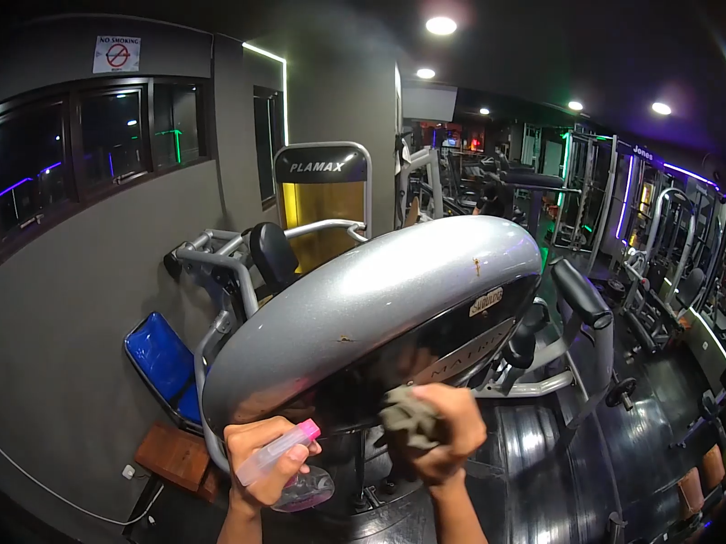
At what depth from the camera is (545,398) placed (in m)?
1.496

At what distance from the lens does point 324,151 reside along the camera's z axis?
60.76 inches

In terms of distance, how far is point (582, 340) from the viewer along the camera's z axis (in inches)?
51.61

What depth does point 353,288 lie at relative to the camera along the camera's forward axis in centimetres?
20.9

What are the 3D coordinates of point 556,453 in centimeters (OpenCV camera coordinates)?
(125.5, 115.3, 116.8)

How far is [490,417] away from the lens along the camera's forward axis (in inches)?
56.31

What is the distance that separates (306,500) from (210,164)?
6.111 ft

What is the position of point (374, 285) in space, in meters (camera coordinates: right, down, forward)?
(0.009, 0.010, 0.209)

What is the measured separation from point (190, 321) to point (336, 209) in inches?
44.95

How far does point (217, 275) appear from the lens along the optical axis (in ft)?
3.975

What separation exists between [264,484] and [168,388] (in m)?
1.518

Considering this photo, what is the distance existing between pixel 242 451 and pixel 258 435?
0.022 metres

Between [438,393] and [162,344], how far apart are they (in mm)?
1544

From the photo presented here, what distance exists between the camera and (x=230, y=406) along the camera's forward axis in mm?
237

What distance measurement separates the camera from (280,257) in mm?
1204

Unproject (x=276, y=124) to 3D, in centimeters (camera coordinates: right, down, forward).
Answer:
(-90.5, -157.0, 255.0)

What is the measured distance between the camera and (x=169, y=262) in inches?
51.32
